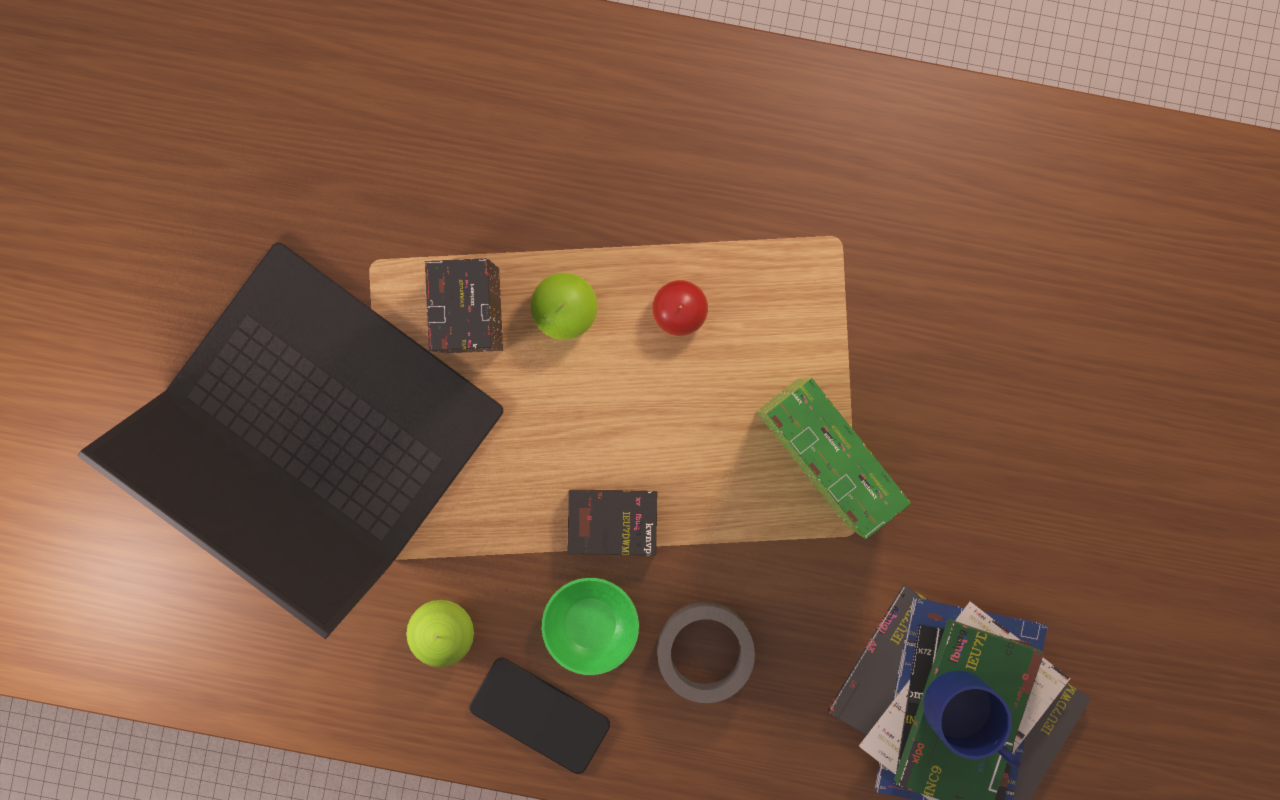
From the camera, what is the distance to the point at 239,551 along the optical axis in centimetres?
209.1

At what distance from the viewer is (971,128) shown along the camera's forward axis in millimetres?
2252

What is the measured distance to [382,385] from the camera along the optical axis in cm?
224.3

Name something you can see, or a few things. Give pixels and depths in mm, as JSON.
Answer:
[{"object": "box", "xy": [463, 306], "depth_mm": 2082}]

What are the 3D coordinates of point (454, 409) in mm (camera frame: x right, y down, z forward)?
(-202, 10, 2243)

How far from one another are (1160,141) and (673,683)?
2.599 feet

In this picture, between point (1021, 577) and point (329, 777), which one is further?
point (329, 777)

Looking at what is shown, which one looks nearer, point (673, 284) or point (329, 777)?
point (673, 284)

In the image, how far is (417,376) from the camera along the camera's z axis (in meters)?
2.243

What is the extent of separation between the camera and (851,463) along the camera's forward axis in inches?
80.96

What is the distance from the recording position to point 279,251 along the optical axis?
2.242 metres

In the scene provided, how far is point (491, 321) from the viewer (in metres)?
2.098

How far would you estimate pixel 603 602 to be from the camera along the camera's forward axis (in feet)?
7.389

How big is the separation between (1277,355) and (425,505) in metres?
0.943

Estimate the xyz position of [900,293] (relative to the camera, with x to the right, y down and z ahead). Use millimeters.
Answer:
(284, -116, 2254)

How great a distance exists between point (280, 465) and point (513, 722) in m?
0.377

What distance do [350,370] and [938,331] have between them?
2.106ft
